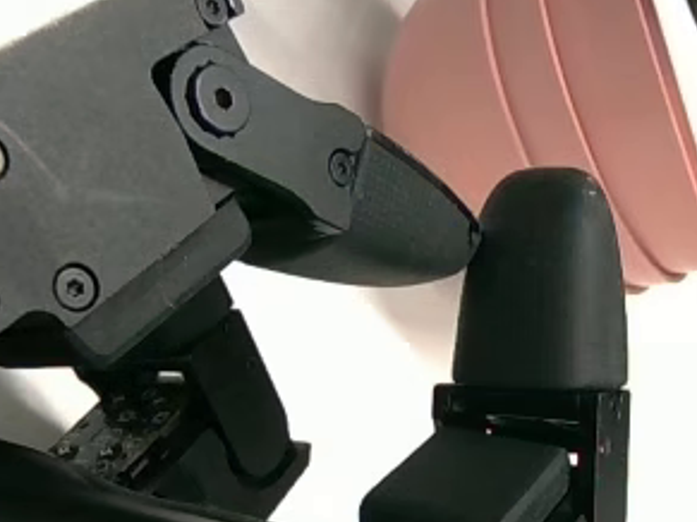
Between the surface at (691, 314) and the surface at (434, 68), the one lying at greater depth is the surface at (691, 314).
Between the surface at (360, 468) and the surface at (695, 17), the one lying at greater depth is the surface at (695, 17).
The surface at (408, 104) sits 0.301 meters from the camera.
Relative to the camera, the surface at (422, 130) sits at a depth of 0.297 meters.
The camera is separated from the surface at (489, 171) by 0.285 meters.
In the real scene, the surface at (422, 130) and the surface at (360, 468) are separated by 0.105 meters, point to point.
